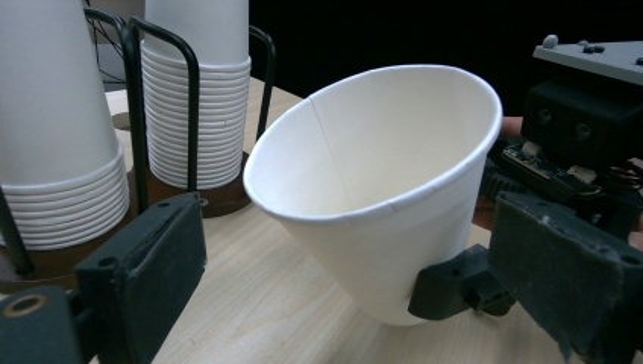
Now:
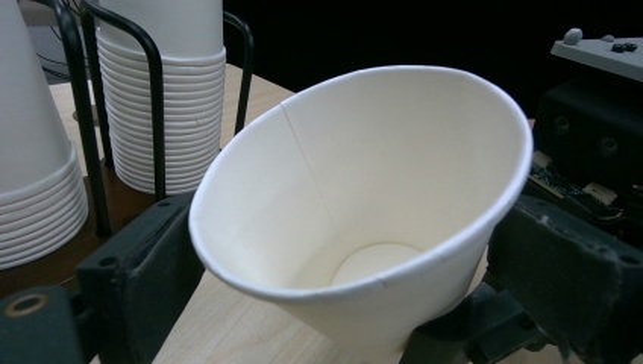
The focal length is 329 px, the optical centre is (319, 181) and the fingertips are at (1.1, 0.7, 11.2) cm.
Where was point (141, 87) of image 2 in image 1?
[179, 91]
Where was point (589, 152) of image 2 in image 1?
[568, 137]
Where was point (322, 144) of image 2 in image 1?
[342, 130]
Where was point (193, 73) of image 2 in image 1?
[223, 78]
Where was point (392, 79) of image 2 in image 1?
[397, 76]
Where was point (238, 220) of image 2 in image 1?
[277, 189]
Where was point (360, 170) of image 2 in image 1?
[374, 152]
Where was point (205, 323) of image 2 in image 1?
[234, 299]
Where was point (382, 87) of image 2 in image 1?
[391, 82]
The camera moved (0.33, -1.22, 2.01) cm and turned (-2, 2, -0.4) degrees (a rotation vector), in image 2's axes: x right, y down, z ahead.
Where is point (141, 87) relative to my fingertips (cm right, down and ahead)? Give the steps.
Match in image 1: (179, 91)
Lens distortion: small
Corrected for the turn = (179, 91) rotated by (2, -2, 0.4) degrees = (164, 76)
Shift in x = 164 - 141 = 23 px
Pixels from centre = 164 - 319 = -155 px
Depth = (focal length * move right - pixels from centre * move ahead) / shift = (329 * 0.33 - (-155) * 2.01) / 23 = (108.57 - (-311.55)) / 23 = 420.12 / 23 = 18.3 cm
Right of the camera = (x - centre x) * depth / focal length = (141 - 319) * 18.3 / 329 = -9.9 cm
Down from the camera = (y - centre y) * depth / focal length = (87 - 181) * 18.3 / 329 = -5.2 cm
Offset = (right, down, depth) - fingertips = (-9.9, -5.2, 18.3) - (1.1, 0.7, 11.2) = (-11.0, -5.9, 7.1) cm
Would closing now pinch that exact spot? no
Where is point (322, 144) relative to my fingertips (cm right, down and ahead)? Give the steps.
Match in image 1: (342, 130)
Lens distortion: small
Corrected for the turn = (342, 130) rotated by (2, -2, 0.4) degrees = (331, 118)
Shift in y = 118 - 144 = -26 px
Pixels from centre = 118 - 181 = -63 px
Depth = (focal length * move down - pixels from centre * move ahead) / shift = (329 * (-1.22) - (-63) * 2.01) / (-26) = (-401.38 - (-126.63)) / (-26) = -274.75 / (-26) = 10.6 cm
Right of the camera = (x - centre x) * depth / focal length = (322 - 319) * 10.6 / 329 = 0.1 cm
Down from the camera = (y - centre y) * depth / focal length = (144 - 181) * 10.6 / 329 = -1.2 cm
Offset = (right, down, depth) - fingertips = (0.1, -1.2, 10.6) - (1.1, 0.7, 11.2) = (-1.0, -1.9, -0.6) cm
Would closing now pinch that exact spot? no
